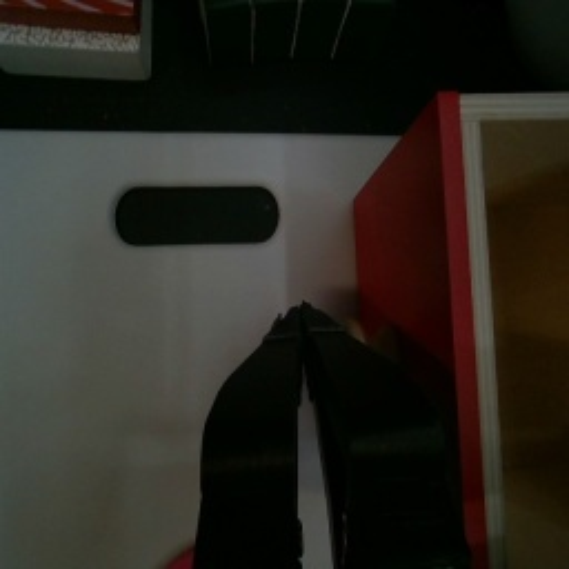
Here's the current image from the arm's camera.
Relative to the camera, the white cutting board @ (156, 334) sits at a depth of 17.7cm.
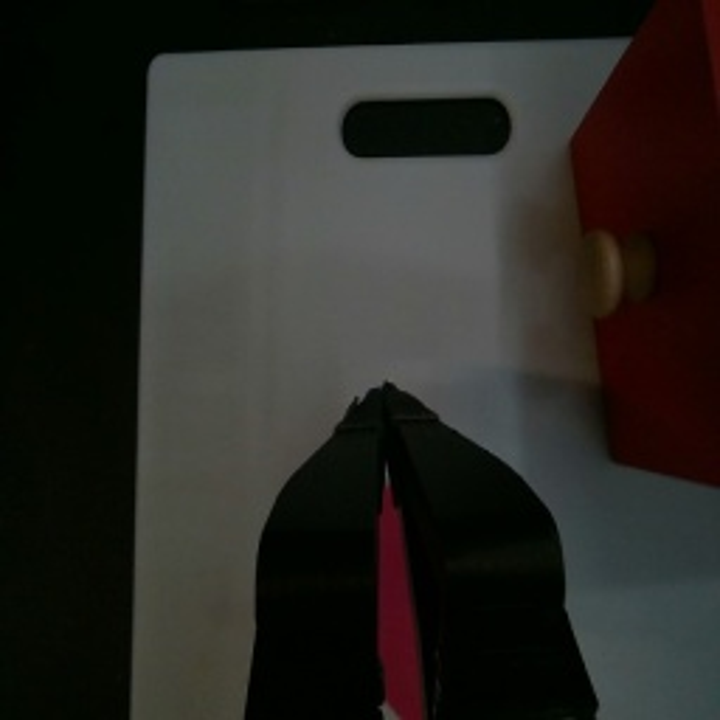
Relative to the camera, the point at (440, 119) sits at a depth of 22.7cm.
